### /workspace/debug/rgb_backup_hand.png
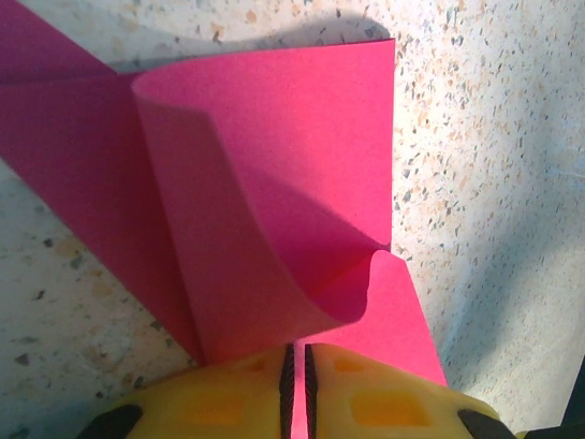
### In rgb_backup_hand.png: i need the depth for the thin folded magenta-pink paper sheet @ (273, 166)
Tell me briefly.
About 3 in.

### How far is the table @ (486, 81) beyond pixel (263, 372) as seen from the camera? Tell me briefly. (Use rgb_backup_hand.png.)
The gap is 2 in.

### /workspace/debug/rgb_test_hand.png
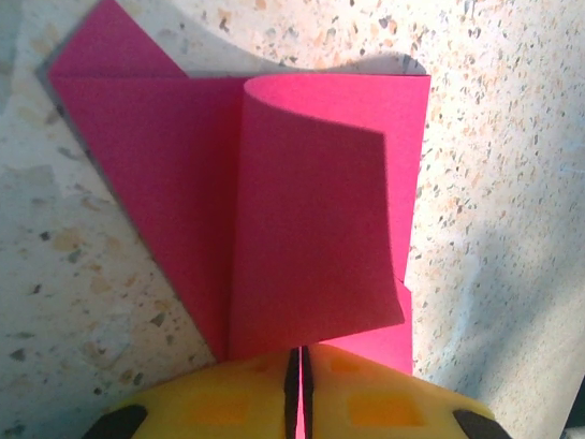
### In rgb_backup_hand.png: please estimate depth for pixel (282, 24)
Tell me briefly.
3 in from the camera.

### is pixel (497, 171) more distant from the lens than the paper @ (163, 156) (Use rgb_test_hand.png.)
Yes

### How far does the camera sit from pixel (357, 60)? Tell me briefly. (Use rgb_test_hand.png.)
Approximately 3 in.

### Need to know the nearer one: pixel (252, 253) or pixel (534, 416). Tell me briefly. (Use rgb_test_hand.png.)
It looks like pixel (252, 253) is nearer.

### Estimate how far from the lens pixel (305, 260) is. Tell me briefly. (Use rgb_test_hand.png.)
Looks like 3 in.

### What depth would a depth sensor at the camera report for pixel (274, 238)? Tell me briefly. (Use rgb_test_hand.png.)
3 in.

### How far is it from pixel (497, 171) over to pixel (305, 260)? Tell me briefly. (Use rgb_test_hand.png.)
About 4 in apart.

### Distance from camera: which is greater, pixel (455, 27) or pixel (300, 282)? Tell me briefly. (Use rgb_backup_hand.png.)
I think pixel (455, 27).

